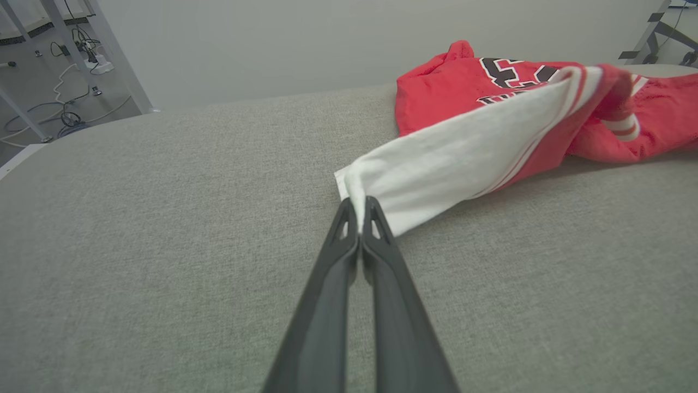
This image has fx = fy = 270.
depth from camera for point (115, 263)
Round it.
16 centimeters.
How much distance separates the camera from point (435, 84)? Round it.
27 centimeters.
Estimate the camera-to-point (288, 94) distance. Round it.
57 centimeters.
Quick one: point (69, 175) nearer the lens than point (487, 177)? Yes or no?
No.
